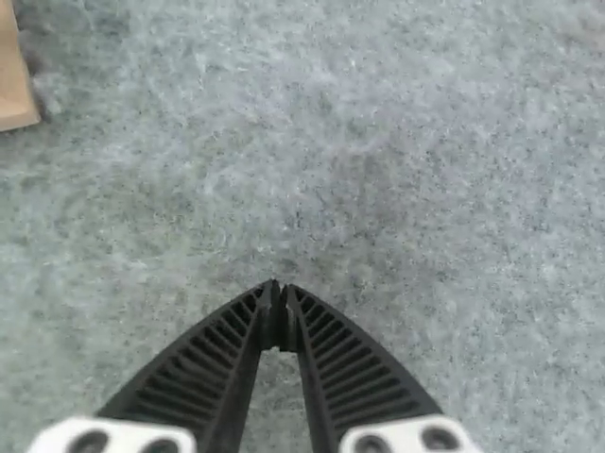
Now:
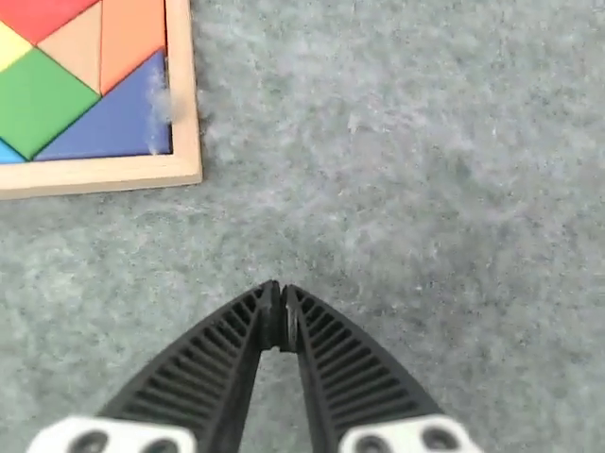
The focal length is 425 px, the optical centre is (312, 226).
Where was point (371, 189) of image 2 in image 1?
[229, 132]
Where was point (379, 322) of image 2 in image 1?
[249, 267]
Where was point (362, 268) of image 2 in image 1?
[227, 216]
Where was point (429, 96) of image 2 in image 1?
[286, 30]
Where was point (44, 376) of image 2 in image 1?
out of view
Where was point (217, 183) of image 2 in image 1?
[51, 142]
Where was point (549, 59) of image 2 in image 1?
out of view
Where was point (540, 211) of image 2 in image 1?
[403, 140]
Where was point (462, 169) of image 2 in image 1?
[325, 104]
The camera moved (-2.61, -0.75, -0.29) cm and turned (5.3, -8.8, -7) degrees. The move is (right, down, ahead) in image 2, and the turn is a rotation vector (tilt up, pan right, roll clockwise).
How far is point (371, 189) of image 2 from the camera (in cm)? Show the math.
In image 1: (229, 132)
Lens distortion: small
Corrected for the turn = (229, 132) rotated by (-5.3, 8.8, 7) degrees = (305, 169)
Parallax in x = 305 - 371 = -66 px
Pixels from centre = 305 - 312 = -7 px
Depth = (focal length * move right - pixels from centre * move ahead) / parallax = (425 * (-2.61) - (-7) * (-0.29)) / (-66) = (-1109.25 - 2.03) / (-66) = -1111.28 / (-66) = 16.8 cm
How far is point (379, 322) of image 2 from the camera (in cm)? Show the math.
In image 1: (249, 267)
Lens distortion: small
Corrected for the turn = (249, 267) rotated by (-5.3, 8.8, 7) degrees = (307, 302)
Parallax in x = 307 - 379 = -72 px
Pixels from centre = 307 - 312 = -5 px
Depth = (focal length * move right - pixels from centre * move ahead) / parallax = (425 * (-2.61) - (-5) * (-0.29)) / (-72) = (-1109.25 - 1.45) / (-72) = -1110.7 / (-72) = 15.4 cm
